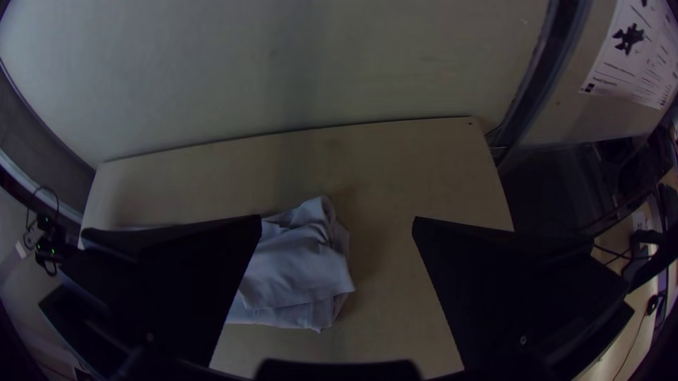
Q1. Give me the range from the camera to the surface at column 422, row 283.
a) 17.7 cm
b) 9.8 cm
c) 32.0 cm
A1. c

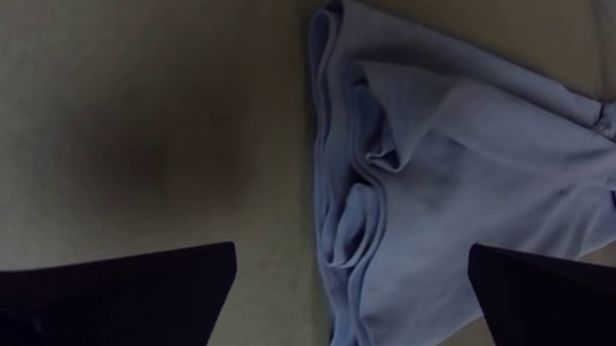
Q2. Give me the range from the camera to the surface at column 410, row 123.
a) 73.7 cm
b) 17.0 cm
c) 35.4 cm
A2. b

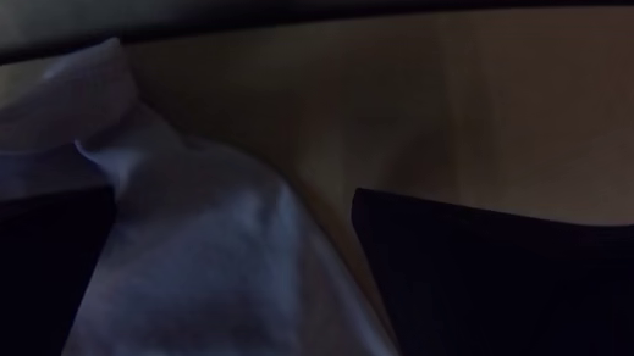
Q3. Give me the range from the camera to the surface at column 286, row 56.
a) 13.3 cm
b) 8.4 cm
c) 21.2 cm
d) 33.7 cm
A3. a

